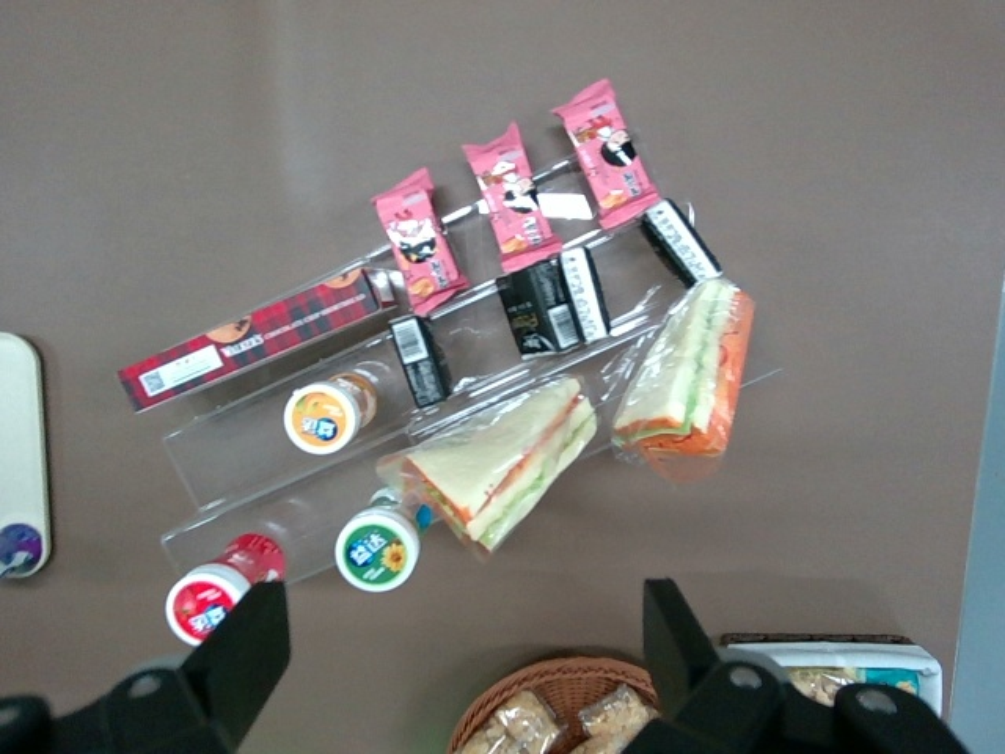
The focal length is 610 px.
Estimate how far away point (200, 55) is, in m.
0.596
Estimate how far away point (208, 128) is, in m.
0.604
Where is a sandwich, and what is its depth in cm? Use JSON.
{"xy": [482, 472], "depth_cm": 38.6}
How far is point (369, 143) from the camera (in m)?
0.601
